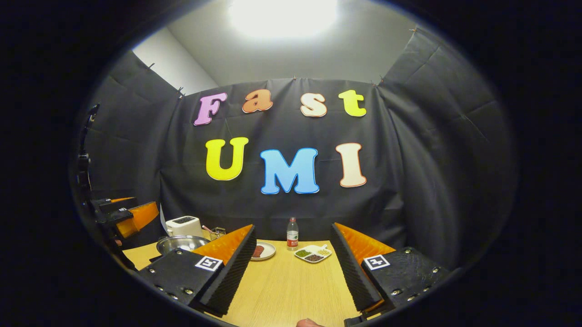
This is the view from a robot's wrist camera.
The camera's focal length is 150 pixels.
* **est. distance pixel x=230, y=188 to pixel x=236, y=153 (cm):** 25.9
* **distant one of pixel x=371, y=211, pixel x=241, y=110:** pixel x=241, y=110
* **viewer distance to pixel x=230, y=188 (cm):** 86.2
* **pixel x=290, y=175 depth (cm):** 85.3
